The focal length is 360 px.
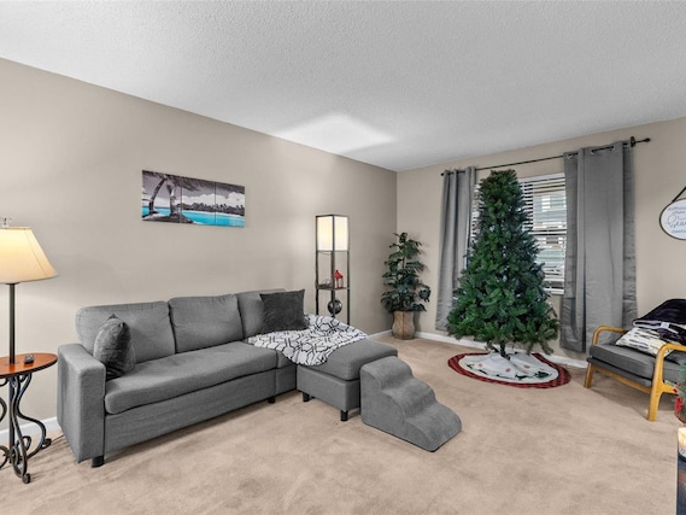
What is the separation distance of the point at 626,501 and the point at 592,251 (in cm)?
290

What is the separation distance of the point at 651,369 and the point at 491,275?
1.52m

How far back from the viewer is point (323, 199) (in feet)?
15.8

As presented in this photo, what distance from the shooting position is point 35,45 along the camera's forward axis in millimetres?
2308

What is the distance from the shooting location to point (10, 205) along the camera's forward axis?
2.48 meters

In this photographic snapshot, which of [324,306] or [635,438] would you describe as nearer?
[635,438]

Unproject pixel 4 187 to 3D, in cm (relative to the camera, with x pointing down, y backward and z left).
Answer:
(-49, -246, 236)

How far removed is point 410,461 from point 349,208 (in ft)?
11.6

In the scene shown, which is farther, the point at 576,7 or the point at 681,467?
the point at 576,7

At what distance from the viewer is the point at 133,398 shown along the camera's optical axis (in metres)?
2.24

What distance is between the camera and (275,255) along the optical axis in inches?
167

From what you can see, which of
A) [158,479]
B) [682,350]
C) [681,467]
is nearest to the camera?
[681,467]

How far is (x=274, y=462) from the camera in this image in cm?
224

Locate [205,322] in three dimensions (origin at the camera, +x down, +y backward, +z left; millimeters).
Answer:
(579, -3194, 1225)

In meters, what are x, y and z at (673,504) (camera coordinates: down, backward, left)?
(1.26, -1.91, -1.68)

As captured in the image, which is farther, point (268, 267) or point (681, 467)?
point (268, 267)

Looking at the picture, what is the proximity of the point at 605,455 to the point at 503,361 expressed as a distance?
174 centimetres

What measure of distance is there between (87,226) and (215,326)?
130cm

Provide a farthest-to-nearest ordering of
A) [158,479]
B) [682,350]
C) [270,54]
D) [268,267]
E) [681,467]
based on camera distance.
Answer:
1. [268,267]
2. [682,350]
3. [270,54]
4. [158,479]
5. [681,467]

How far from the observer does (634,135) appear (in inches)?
157

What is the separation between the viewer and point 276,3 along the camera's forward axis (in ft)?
6.48

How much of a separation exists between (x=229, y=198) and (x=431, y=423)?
9.16ft

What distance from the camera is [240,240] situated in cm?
388
